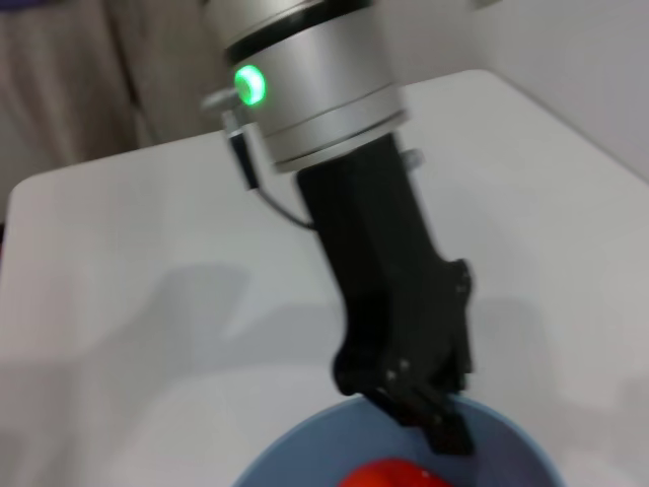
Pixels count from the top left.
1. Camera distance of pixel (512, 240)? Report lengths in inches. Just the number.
20.2
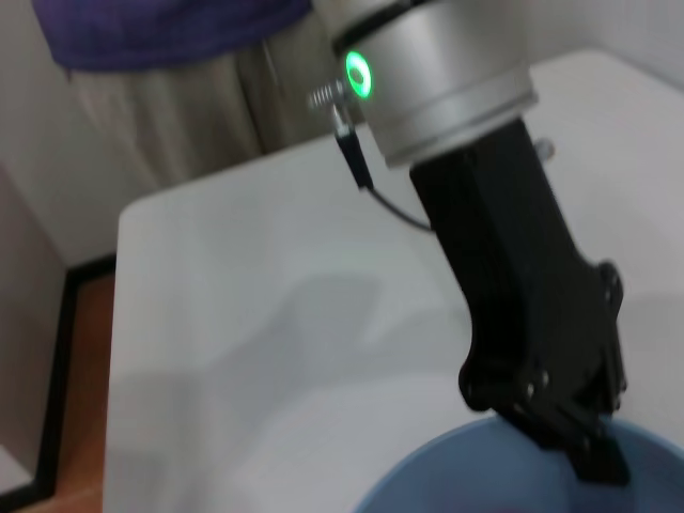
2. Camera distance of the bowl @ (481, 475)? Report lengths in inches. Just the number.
12.8
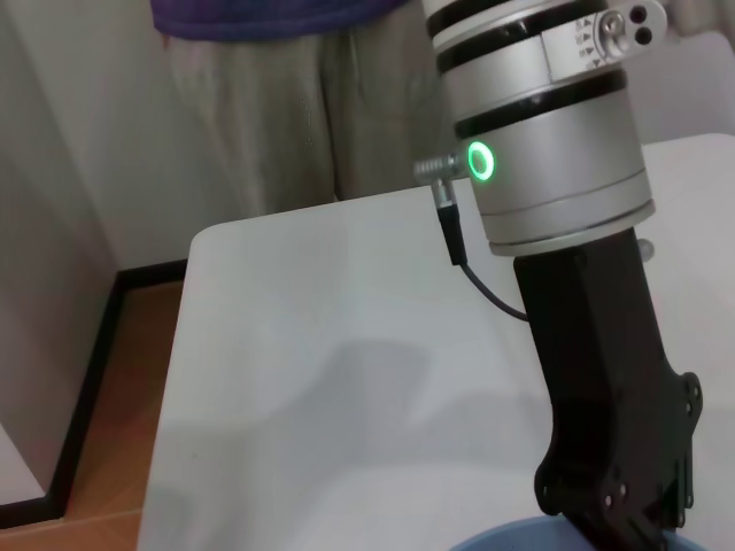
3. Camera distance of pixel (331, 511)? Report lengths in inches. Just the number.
16.3
